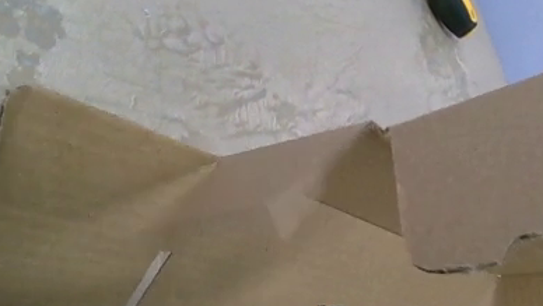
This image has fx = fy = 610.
Let me know the depth of point [524, 111]. 11.4 cm
Find the real distance, not the image one, between point [333, 161] and point [486, 122]. 3.8 cm
Is the camera closer to point [91, 14] than to point [486, 122]? no
Could you estimate how far point [156, 183] is from the camera? 15.5 cm
Quick sanity check: point [503, 21] more than 50 cm out from the camera? yes
depth of point [333, 161] 14.3 cm
Tell me the distance between the camera and point [200, 25]. 30.7 cm
